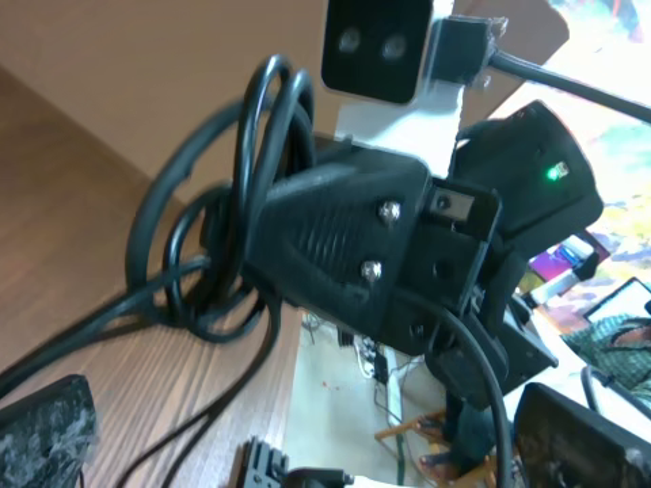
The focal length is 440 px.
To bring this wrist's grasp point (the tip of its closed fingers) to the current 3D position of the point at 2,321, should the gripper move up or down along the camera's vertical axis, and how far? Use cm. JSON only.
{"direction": "down", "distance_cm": 5.1}

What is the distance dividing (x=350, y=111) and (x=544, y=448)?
0.14 meters

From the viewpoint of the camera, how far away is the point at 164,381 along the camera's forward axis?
0.55 metres

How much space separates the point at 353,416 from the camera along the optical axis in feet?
7.03

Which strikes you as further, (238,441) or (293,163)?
(238,441)

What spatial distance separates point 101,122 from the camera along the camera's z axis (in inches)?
31.14

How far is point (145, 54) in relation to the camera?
28.81 inches

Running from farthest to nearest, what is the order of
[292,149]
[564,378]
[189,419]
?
[189,419]
[564,378]
[292,149]

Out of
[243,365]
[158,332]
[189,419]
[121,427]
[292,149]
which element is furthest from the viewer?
[243,365]

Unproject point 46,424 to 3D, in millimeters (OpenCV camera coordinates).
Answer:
(-50, 32, 76)

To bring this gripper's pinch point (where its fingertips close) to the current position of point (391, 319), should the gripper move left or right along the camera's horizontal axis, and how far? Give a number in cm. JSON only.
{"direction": "right", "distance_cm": 2.9}

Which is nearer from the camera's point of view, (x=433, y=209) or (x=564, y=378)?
(x=433, y=209)

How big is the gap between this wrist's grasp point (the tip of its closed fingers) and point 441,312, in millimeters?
84

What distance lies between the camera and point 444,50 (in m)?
0.16

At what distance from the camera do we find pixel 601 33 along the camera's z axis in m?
2.06

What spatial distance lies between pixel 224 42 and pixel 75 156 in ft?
1.04

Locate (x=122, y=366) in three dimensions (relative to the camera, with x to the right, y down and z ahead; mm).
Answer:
(-247, 150, 524)

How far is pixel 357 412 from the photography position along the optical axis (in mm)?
2185

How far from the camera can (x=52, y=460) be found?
79mm

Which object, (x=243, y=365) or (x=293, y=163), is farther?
(x=243, y=365)

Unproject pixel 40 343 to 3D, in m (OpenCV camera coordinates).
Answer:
(-0.317, 0.111, 0.472)

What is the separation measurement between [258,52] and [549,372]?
64.6 cm

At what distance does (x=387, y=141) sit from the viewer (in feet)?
0.58

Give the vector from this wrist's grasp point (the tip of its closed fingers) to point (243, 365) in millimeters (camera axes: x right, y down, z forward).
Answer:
(-122, 152, 575)

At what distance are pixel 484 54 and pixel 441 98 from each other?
21 mm

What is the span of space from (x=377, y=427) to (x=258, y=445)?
5.961 ft
